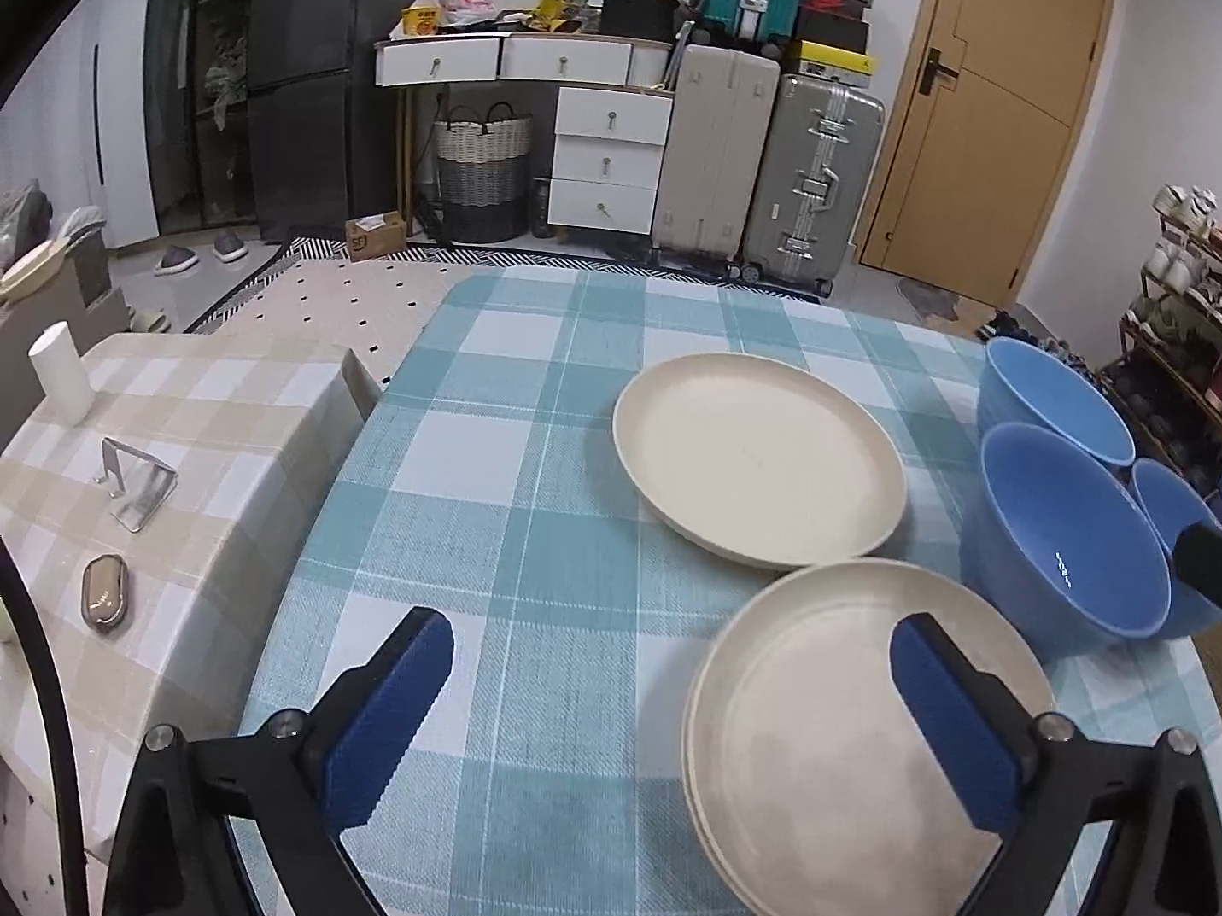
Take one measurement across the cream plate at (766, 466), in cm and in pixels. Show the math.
Actual size ≈ 23.9 cm
Edge pixels: (614, 407), (901, 514)
Size in the image = √((901 - 614)² + (514 - 407)²) = 306 px
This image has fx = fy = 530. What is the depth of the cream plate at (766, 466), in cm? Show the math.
Distance = focal length · actual size / size in the image = 530 · 23.9 / 306 = 41.4 cm
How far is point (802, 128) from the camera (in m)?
1.594
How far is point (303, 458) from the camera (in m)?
0.522
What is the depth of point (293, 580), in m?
0.272
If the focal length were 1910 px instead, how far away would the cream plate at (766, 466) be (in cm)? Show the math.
Distance = focal length · actual size / size in the image = 1910 · 23.9 / 306 = 149.2 cm
